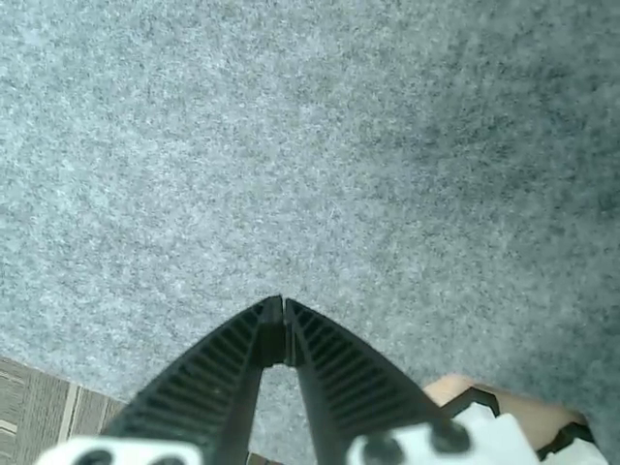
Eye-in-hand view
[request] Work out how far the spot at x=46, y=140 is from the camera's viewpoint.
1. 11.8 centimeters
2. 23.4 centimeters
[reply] 2.
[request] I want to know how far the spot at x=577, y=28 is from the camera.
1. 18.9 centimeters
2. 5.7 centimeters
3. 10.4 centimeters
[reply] 1.
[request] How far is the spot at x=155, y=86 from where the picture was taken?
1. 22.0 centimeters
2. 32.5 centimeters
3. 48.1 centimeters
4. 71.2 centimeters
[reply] 1.
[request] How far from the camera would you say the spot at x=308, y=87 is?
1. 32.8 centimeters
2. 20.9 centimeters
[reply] 2.
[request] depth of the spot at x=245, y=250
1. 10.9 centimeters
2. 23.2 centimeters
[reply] 2.
